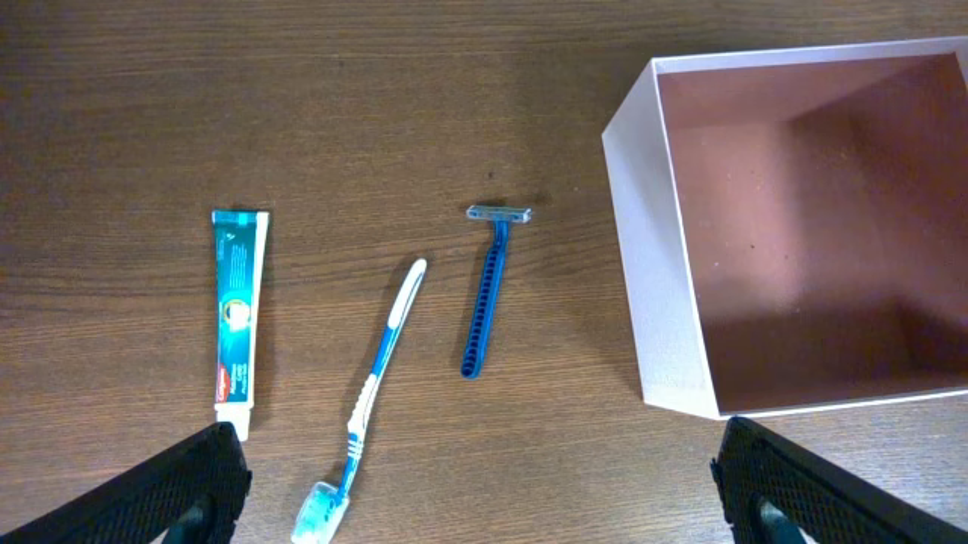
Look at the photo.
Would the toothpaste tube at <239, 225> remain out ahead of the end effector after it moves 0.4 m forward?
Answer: No
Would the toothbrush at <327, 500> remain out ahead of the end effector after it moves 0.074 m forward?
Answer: Yes
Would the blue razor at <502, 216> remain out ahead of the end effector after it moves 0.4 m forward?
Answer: No
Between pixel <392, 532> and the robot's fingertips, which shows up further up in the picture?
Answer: The robot's fingertips
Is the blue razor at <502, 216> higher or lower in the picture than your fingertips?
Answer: Higher
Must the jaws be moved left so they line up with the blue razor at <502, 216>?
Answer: No
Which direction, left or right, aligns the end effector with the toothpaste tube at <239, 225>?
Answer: Left
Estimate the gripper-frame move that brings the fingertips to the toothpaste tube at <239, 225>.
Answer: 0.160 m left / 0.040 m down / 0.228 m forward
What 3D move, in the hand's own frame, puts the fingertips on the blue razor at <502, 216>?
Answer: 0.012 m right / 0.039 m down / 0.242 m forward
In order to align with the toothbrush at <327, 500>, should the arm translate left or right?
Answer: Left
